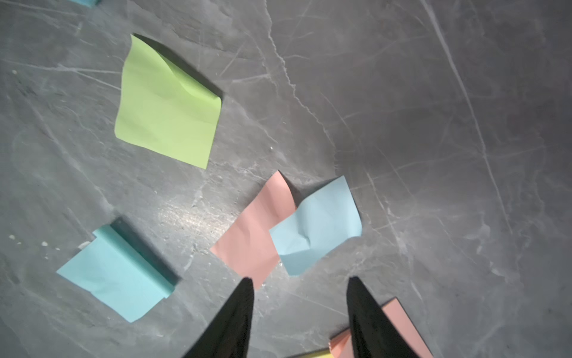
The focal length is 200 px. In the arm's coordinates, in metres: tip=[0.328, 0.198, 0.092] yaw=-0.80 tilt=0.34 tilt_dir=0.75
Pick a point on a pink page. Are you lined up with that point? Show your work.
Pink page: at (245, 249)
Where the gripper would land: (295, 233)
Error right in the picture: about -0.039 m
Error up in the picture: about -0.013 m
Picture right, in the arm's axes = (cos(yaw), sin(yaw)) = (cos(-0.80), sin(-0.80)) = (0.697, -0.717)
Picture up, in the arm's axes = (-sin(yaw), cos(yaw)) = (0.717, 0.697)
Move = error right * picture right + error up * picture up = -0.039 * (0.697, -0.717) + (-0.013) * (0.717, 0.697) = (-0.037, 0.019) m
New position = tip + move = (0.328, 0.198) + (-0.037, 0.019) = (0.291, 0.217) m
Distance to move = sqrt((-0.037)^2 + 0.019^2) = 0.042 m
Lined up (within 0.02 m)? 0.042 >= 0.02, so no
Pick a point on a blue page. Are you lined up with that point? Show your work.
Blue page: at (324, 221)
Where the gripper would land: (295, 233)
Error right in the picture: about 0.025 m
Error up in the picture: about 0.005 m
Picture right, in the arm's axes = (cos(yaw), sin(yaw)) = (cos(-0.80), sin(-0.80)) = (0.697, -0.717)
Picture up, in the arm's axes = (-sin(yaw), cos(yaw)) = (0.717, 0.697)
Move = error right * picture right + error up * picture up = 0.025 * (0.697, -0.717) + 0.005 * (0.717, 0.697) = (0.021, -0.014) m
New position = tip + move = (0.328, 0.198) + (0.021, -0.014) = (0.349, 0.184) m
Distance to move = sqrt(0.021^2 + (-0.014)^2) = 0.025 m
Lined up (within 0.02 m)? 0.025 >= 0.02, so no
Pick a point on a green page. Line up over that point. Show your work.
Green page: at (169, 111)
Where the gripper would land: (295, 233)
Error right in the picture: about -0.100 m
Error up in the picture: about 0.088 m
Picture right, in the arm's axes = (cos(yaw), sin(yaw)) = (cos(-0.80), sin(-0.80)) = (0.697, -0.717)
Picture up, in the arm's axes = (-sin(yaw), cos(yaw)) = (0.717, 0.697)
Move = error right * picture right + error up * picture up = -0.100 * (0.697, -0.717) + 0.088 * (0.717, 0.697) = (-0.007, 0.133) m
New position = tip + move = (0.328, 0.198) + (-0.007, 0.133) = (0.321, 0.331) m
Distance to move = sqrt((-0.007)^2 + 0.133^2) = 0.133 m
Lined up to begin with (within 0.02 m)? 0.133 >= 0.02, so no
